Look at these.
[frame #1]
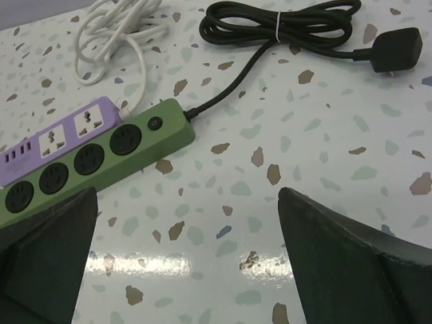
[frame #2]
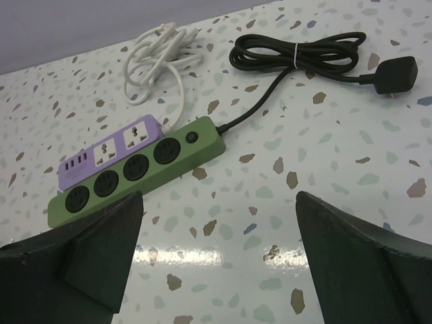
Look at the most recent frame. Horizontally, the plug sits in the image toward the right.
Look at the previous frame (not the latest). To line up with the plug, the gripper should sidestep right.
